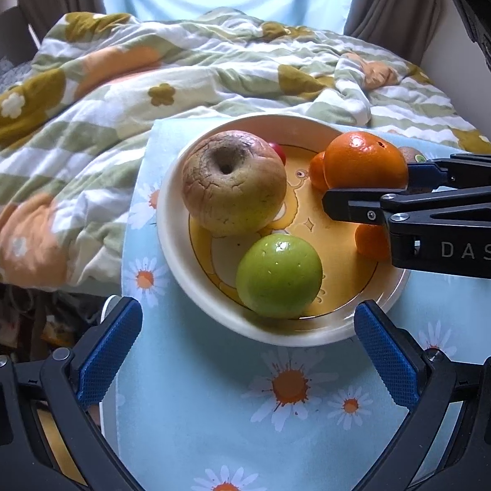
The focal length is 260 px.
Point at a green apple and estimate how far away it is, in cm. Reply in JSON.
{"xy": [277, 276], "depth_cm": 13.3}
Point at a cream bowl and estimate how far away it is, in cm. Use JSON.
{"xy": [176, 239], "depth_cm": 16.9}
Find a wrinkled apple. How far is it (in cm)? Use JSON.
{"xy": [233, 183], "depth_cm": 14.7}
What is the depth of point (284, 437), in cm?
13.3
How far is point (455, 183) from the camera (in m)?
0.13
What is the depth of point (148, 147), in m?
0.24
